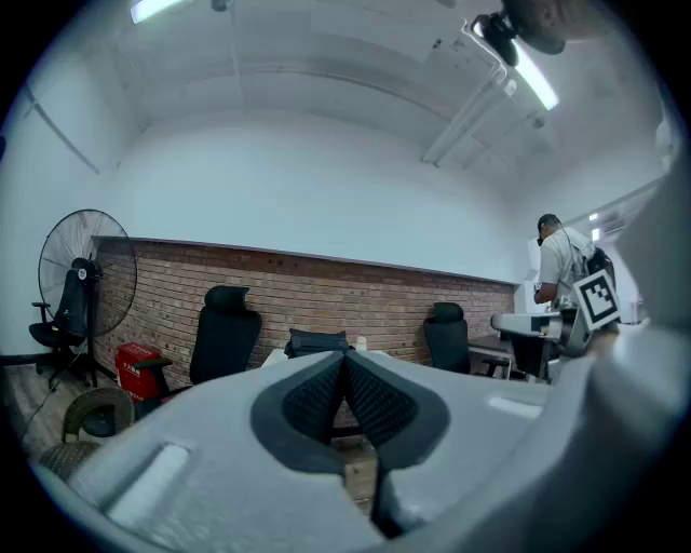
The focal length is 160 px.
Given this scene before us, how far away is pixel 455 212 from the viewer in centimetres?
170.3

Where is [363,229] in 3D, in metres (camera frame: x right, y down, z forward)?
(0.140, -0.374, 1.325)

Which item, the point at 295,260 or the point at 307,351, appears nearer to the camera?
the point at 307,351

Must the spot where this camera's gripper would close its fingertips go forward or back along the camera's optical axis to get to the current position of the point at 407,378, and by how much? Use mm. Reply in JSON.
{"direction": "back", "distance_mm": 37}

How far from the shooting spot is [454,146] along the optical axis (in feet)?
5.002

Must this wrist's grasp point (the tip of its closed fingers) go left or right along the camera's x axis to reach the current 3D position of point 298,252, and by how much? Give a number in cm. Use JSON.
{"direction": "left", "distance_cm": 35.9}

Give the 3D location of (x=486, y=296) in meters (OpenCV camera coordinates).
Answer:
(1.907, 0.304, 1.812)

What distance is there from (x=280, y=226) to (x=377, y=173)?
3.665 feet

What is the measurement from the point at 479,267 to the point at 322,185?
1963mm

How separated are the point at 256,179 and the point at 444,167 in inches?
93.72

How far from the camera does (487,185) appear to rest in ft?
7.165

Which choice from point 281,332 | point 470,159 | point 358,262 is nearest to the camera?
point 281,332

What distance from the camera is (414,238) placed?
1443 mm

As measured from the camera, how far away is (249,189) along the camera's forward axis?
1158 mm

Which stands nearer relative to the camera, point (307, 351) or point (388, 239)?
point (307, 351)

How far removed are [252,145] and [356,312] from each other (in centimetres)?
190.6

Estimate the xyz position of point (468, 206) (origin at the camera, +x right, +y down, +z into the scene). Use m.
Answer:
(1.649, -0.917, 1.818)

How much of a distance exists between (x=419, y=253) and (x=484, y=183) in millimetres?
2396

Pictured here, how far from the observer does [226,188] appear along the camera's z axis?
1.109 m

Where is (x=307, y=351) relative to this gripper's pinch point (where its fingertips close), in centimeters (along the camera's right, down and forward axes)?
(-20.8, 34.0, 65.9)

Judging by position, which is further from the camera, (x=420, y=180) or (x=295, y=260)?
(x=420, y=180)

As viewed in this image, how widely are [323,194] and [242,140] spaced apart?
1119 mm

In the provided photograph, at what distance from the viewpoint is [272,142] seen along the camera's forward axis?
1294 mm

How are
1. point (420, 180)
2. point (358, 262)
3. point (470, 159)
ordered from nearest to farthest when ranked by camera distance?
point (358, 262)
point (420, 180)
point (470, 159)

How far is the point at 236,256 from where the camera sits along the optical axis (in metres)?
1.132

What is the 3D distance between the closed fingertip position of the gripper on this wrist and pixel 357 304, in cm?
122.7

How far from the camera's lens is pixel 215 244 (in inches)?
40.50
